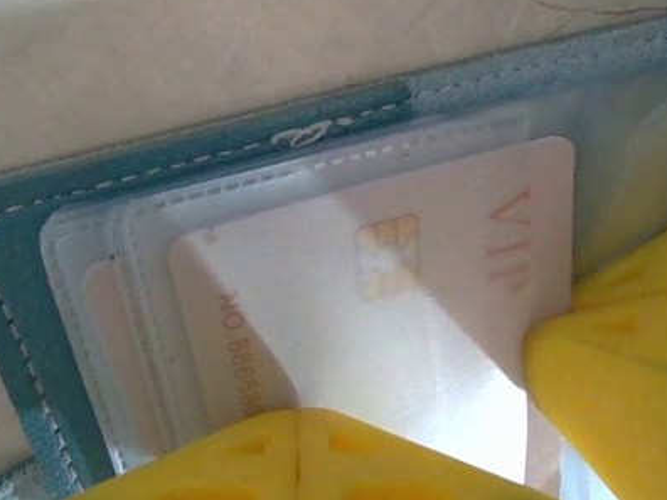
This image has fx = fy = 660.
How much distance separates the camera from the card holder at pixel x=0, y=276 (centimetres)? 7.5
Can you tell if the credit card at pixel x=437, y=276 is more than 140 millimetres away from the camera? No.
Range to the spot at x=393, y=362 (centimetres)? 9.6
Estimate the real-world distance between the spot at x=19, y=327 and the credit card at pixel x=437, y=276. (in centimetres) 5.4
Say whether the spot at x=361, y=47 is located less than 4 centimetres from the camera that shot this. No.
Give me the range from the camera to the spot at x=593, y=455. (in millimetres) 95
